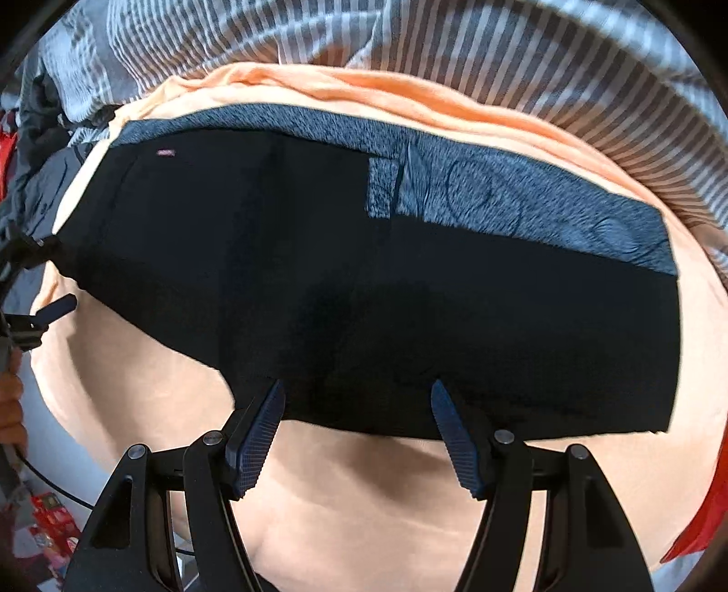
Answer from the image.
- orange blanket position in the image: column 364, row 492
